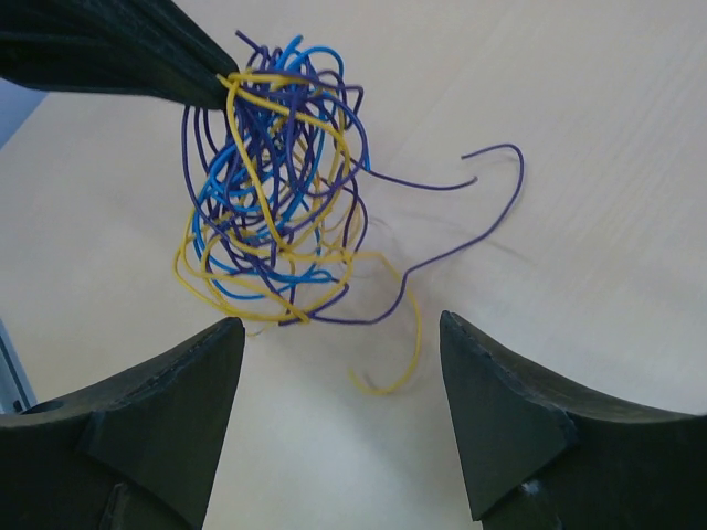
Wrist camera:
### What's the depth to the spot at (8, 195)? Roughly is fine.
Approx. 49 cm.

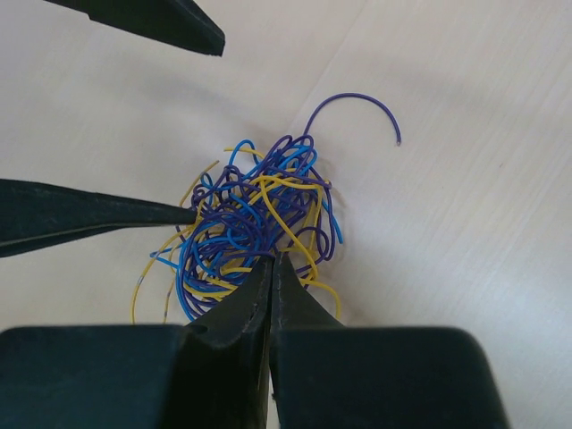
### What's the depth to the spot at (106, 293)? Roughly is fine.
Approx. 24 cm.

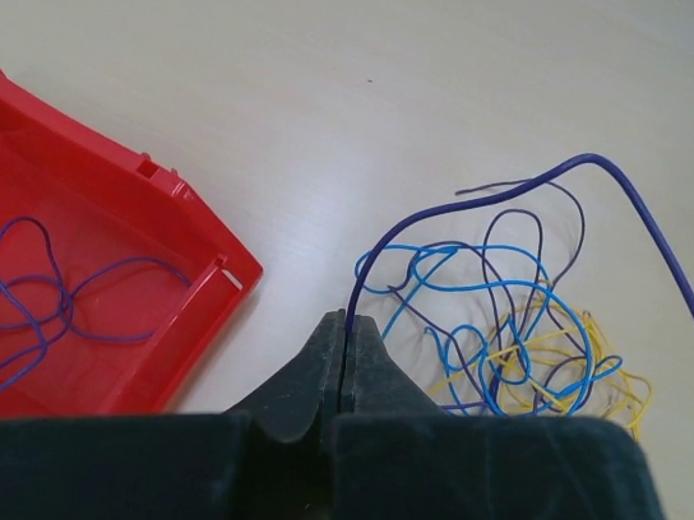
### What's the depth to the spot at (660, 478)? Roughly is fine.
Approx. 28 cm.

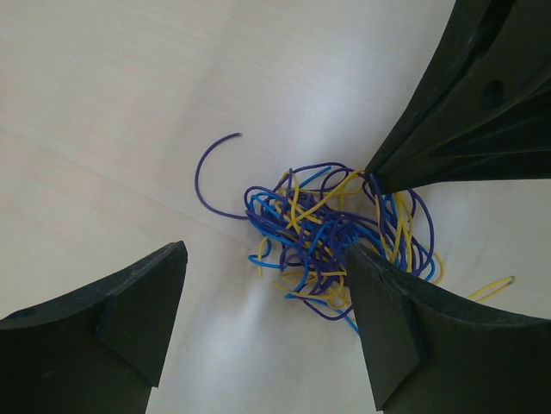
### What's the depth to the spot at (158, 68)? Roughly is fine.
Approx. 23 cm.

